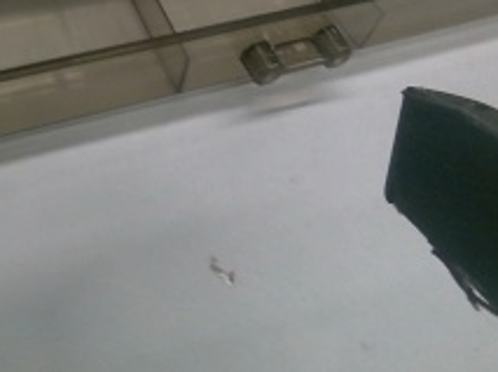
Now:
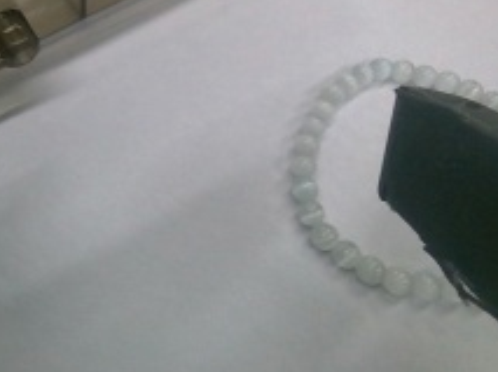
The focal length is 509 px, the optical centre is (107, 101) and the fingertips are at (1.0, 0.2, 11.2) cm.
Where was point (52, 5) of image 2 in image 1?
[354, 32]
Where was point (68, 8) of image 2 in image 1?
[360, 37]
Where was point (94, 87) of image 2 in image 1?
[371, 98]
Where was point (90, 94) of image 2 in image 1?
[368, 102]
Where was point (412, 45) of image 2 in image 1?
out of view
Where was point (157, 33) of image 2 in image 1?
[417, 71]
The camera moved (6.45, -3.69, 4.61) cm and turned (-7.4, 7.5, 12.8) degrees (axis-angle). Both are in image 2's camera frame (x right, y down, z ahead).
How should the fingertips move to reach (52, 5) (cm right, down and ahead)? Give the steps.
Same point in image 1: (354, 32)
Lens distortion: small
Corrected for the turn = (354, 32) rotated by (7.4, -7.5, -12.8) degrees = (255, -76)
Shift in x = 255 - 52 = 203 px
Pixels from centre = 255 - 107 = 148 px
Depth = (focal length × move right - pixels from centre × move ahead) / shift = (509 × 6.45 - 148 × 4.61) / 203 = (3283.05 - 682.28) / 203 = 2600.77 / 203 = 12.8 cm
Right of the camera = (x - centre x) × depth / focal length = (52 - 107) × 12.8 / 509 = -1.4 cm
Down from the camera = (y - centre y) × depth / focal length = (5 - 101) × 12.8 / 509 = -2.4 cm
Offset = (right, down, depth) - fingertips = (-1.4, -2.4, 12.8) - (1.0, 0.2, 11.2) = (-2.4, -2.6, 1.6) cm
Is that point where the fingertips would close? no
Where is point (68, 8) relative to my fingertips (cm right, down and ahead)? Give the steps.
Same point in image 1: (360, 37)
Lens distortion: small
Corrected for the turn = (360, 37) rotated by (7.4, -7.5, -12.8) degrees = (262, -72)
Shift in x = 262 - 68 = 194 px
Pixels from centre = 262 - 107 = 155 px
Depth = (focal length × move right - pixels from centre × move ahead) / shift = (509 × 6.45 - 155 × 4.61) / 194 = (3283.05 - 714.55) / 194 = 2568.5 / 194 = 13.2 cm
Right of the camera = (x - centre x) × depth / focal length = (68 - 107) × 13.2 / 509 = -1.0 cm
Down from the camera = (y - centre y) × depth / focal length = (8 - 101) × 13.2 / 509 = -2.4 cm
Offset = (right, down, depth) - fingertips = (-1.0, -2.4, 13.2) - (1.0, 0.2, 11.2) = (-2.0, -2.6, 2.0) cm
Is that point where the fingertips would close? no
